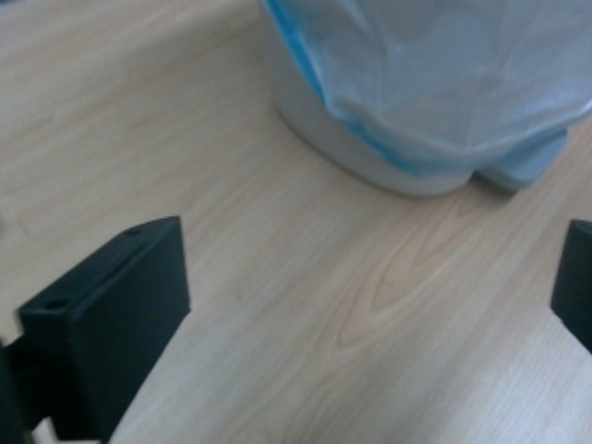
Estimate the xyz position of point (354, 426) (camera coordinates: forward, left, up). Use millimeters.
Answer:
(187, -28, -97)

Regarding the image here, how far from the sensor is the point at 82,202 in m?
0.273

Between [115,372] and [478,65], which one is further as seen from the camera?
[478,65]

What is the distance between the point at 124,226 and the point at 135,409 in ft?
0.361

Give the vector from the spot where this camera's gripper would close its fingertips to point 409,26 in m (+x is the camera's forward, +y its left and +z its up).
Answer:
(0.053, -0.027, 0.083)

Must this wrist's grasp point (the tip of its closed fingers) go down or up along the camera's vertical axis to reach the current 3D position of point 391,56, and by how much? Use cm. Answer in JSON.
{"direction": "up", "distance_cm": 7.7}

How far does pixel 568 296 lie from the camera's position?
8.3cm

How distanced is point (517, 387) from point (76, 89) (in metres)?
0.377

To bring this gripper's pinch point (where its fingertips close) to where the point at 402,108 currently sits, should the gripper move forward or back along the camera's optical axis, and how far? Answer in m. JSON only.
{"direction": "forward", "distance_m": 0.078}

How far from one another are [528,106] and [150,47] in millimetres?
327

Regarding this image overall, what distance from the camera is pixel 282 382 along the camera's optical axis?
0.201 m

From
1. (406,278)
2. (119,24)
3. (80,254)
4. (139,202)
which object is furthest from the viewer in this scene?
(119,24)

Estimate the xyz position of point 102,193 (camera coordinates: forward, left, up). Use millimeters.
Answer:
(276, 126, 19)

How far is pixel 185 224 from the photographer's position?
259mm

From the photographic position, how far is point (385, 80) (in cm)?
18.6

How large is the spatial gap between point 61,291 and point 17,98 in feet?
1.130

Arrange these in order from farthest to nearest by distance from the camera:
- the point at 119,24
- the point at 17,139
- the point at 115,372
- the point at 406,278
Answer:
the point at 119,24, the point at 17,139, the point at 406,278, the point at 115,372

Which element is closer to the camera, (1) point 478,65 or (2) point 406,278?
(1) point 478,65

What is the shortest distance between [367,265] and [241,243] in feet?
0.253

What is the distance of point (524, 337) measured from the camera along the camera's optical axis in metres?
0.205

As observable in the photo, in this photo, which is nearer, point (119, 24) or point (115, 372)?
point (115, 372)

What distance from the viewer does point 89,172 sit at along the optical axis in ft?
0.944

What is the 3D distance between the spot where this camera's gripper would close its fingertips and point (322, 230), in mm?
141

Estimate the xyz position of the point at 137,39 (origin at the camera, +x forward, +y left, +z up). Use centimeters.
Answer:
(38.3, 14.4, 16.8)

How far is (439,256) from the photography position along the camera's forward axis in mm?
237

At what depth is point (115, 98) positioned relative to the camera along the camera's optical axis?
33.4 cm

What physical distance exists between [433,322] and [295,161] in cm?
14.3
